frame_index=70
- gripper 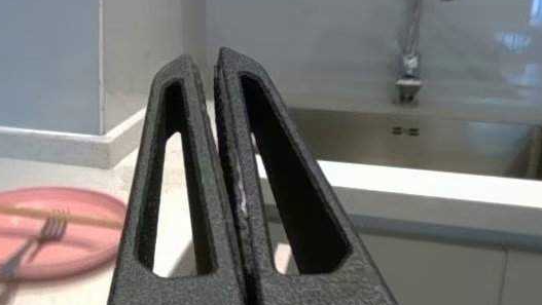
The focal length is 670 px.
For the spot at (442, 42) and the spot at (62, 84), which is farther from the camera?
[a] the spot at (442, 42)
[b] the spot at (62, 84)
[a] the spot at (442, 42)
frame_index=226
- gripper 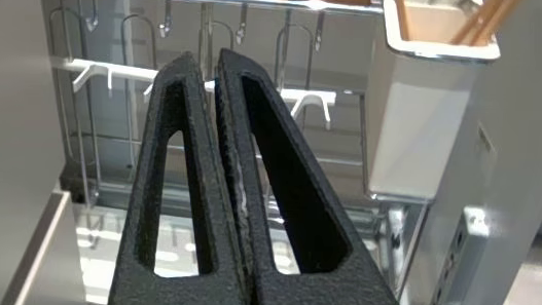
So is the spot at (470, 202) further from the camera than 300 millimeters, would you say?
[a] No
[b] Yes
[b] Yes
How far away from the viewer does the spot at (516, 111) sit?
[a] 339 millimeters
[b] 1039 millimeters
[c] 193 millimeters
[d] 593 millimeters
[d] 593 millimeters
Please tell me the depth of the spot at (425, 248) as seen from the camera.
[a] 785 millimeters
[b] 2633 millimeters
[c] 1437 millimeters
[a] 785 millimeters
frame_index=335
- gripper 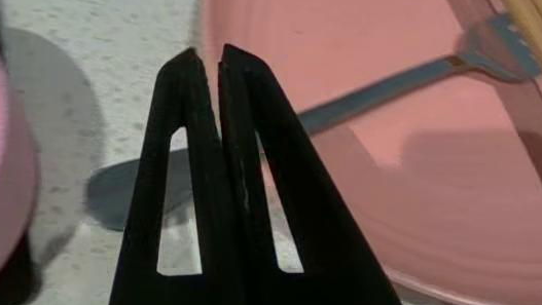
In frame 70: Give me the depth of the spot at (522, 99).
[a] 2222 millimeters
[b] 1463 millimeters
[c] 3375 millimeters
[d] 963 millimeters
[b] 1463 millimeters
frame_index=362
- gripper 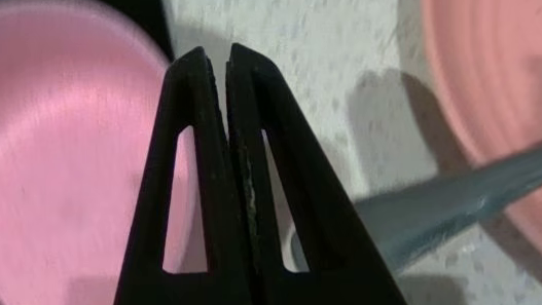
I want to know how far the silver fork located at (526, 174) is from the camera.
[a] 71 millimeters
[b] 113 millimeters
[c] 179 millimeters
[c] 179 millimeters
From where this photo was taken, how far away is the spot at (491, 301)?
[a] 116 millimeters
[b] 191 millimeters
[b] 191 millimeters
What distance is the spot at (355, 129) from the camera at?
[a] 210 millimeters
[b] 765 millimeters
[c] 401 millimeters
[a] 210 millimeters
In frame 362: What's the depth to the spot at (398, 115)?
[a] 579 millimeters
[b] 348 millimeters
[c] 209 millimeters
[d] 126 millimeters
[c] 209 millimeters
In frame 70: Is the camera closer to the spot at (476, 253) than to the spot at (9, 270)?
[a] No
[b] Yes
[a] No
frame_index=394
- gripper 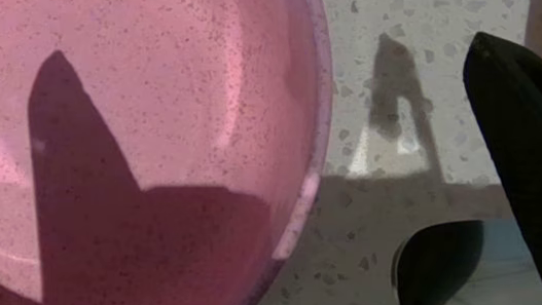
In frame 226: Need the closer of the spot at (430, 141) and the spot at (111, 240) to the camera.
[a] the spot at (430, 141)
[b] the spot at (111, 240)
[a] the spot at (430, 141)
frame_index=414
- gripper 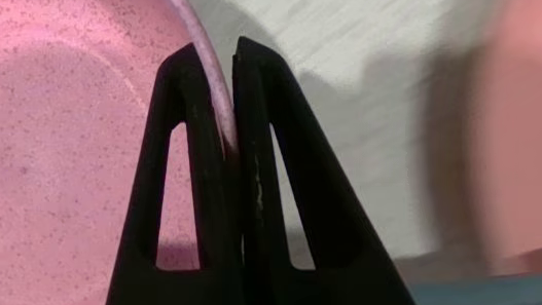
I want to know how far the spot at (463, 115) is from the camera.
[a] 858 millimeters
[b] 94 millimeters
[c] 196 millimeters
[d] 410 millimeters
[c] 196 millimeters
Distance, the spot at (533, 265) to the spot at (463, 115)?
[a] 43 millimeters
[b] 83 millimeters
[a] 43 millimeters
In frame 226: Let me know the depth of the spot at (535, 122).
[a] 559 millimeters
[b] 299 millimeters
[a] 559 millimeters
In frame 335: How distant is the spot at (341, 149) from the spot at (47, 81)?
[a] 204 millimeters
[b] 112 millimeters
[b] 112 millimeters
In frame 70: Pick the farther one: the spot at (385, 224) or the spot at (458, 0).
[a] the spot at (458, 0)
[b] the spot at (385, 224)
[a] the spot at (458, 0)
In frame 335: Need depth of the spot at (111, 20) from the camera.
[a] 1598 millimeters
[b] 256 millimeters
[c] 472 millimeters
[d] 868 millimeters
[b] 256 millimeters
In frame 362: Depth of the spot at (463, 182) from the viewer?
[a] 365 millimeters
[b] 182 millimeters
[b] 182 millimeters
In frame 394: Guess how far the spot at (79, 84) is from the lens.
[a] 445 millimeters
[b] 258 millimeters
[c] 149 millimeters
[c] 149 millimeters
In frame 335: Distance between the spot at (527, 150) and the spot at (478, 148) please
15 millimeters.
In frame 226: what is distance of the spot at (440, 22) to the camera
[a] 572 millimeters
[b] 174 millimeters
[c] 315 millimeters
[a] 572 millimeters
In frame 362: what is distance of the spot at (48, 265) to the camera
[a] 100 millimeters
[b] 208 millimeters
[b] 208 millimeters
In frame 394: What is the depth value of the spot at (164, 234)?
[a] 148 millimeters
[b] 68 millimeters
[a] 148 millimeters
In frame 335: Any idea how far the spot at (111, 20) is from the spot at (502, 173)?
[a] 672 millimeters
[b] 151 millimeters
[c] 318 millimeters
[b] 151 millimeters
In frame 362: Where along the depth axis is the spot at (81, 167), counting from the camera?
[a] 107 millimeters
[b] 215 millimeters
[b] 215 millimeters
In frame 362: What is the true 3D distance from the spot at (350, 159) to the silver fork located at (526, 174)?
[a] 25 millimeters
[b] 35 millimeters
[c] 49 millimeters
[c] 49 millimeters
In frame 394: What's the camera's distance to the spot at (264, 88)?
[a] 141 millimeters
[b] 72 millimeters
[a] 141 millimeters
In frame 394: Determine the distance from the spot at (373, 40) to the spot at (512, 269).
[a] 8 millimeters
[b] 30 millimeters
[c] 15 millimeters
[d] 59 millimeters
[d] 59 millimeters
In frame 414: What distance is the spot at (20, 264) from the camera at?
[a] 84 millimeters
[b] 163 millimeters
[b] 163 millimeters
